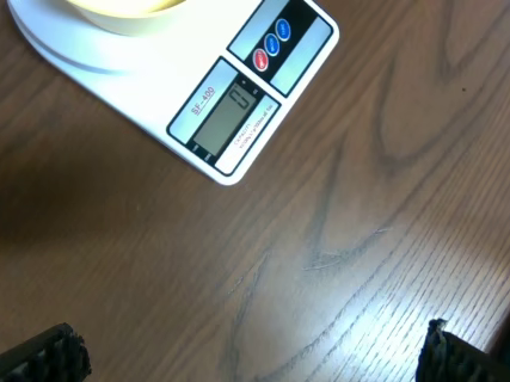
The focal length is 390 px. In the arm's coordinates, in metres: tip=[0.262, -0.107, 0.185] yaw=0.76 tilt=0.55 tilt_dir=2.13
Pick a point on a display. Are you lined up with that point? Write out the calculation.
Display: pixel (235, 105)
Where the gripper would land: (222, 281)
Gap right in the image ≈ 0.007 m
Gap up in the image ≈ 0.126 m
Image right, in the arm's axes = (cos(yaw), sin(yaw)) = (cos(0.76), sin(0.76)) = (0.725, 0.689)
Image up, in the arm's axes = (-sin(yaw), cos(yaw)) = (-0.689, 0.725)
Move = gap right × image right + gap up × image up = 0.007 × (0.725, 0.689) + 0.126 × (-0.689, 0.725) = (-0.082, 0.096) m
New position = tip + move = (0.262, -0.107) + (-0.082, 0.096) = (0.180, -0.011) m
Distance to move = √((-0.082)² + 0.096²) = 0.126 m
Lined up (within 0.02 m)? 0.126 ≥ 0.02, so no
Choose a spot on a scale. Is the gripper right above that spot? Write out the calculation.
Scale: pixel (207, 79)
Where the gripper would land: (222, 281)
Gap right in the image ≈ -0.014 m
Gap up in the image ≈ 0.143 m
Image right, in the arm's axes = (cos(yaw), sin(yaw)) = (cos(0.76), sin(0.76)) = (0.725, 0.689)
Image up, in the arm's axes = (-sin(yaw), cos(yaw)) = (-0.689, 0.725)
Move = gap right × image right + gap up × image up = -0.014 × (0.725, 0.689) + 0.143 × (-0.689, 0.725) = (-0.109, 0.094) m
New position = tip + move = (0.262, -0.107) + (-0.109, 0.094) = (0.153, -0.013) m
Distance to move = √((-0.109)² + 0.094²) = 0.144 m
Lined up (within 0.02 m)? 0.144 ≥ 0.02, so no
